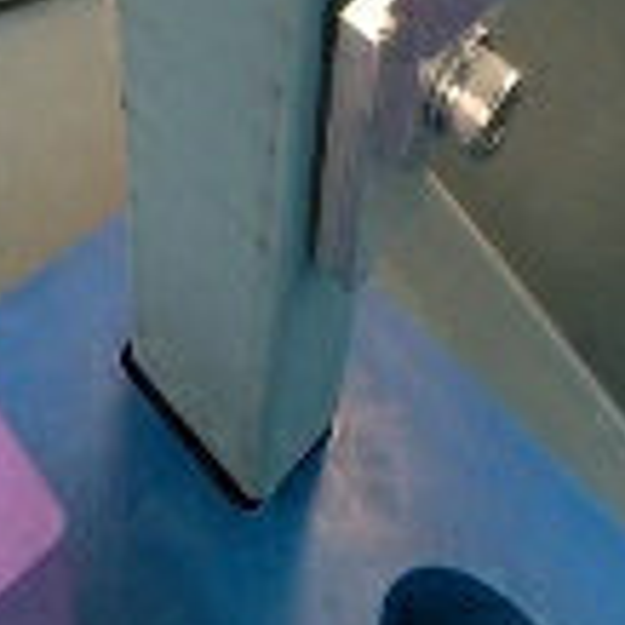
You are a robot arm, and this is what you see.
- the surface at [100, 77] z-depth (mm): 329
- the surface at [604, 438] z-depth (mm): 275
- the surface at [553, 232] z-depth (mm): 294
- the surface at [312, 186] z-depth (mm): 132
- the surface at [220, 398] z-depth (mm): 171
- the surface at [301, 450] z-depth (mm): 185
